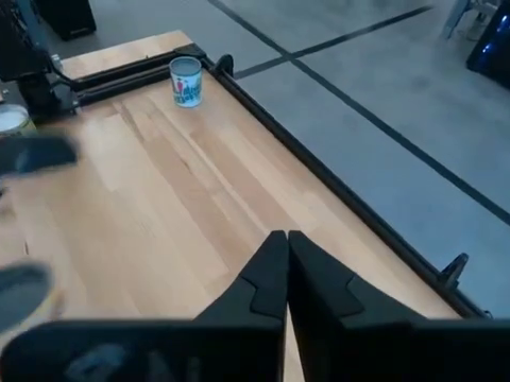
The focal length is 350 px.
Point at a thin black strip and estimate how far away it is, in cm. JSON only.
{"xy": [404, 16], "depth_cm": 301.8}
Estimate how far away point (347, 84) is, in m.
2.304
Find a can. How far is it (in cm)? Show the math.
Location: (185, 65)
Edge pixels: (185, 56), (185, 107)
Span in pixels = 107 − 56 = 51 px
Physical span ≈ 10.5 cm
Distance = focal length × physical span / span in pixels = 350 × 10.5 / 51 = 72.1 cm
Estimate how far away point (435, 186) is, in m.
1.808
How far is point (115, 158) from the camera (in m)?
0.650
